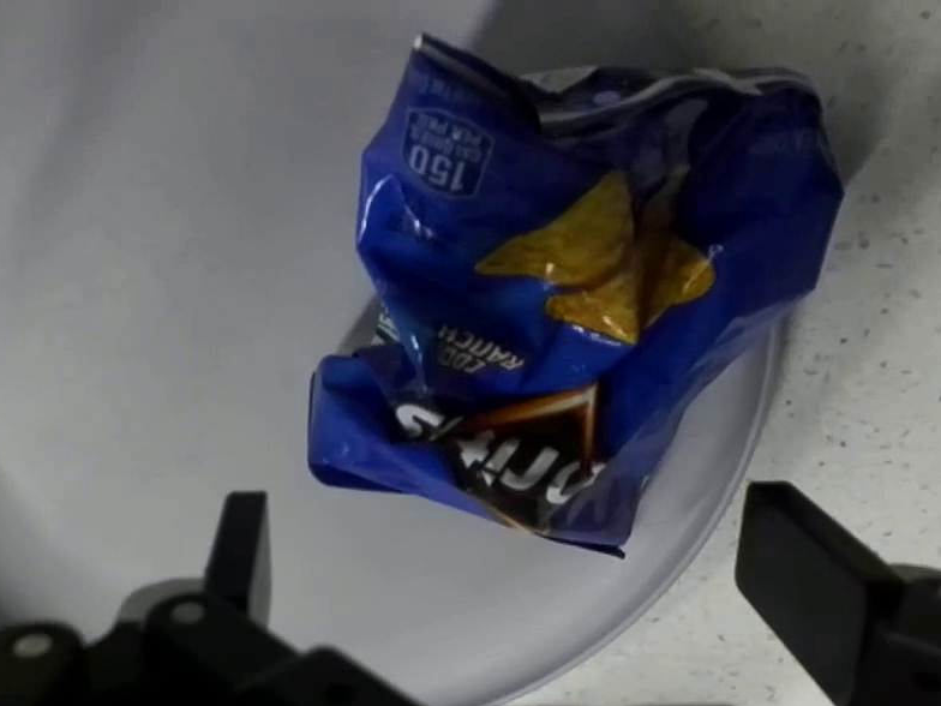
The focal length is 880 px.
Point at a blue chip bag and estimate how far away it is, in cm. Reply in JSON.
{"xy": [601, 202], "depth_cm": 17.4}
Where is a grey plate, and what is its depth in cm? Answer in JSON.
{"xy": [95, 289], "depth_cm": 25.0}
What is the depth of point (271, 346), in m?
0.257
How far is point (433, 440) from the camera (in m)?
0.206
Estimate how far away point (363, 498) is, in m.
0.279
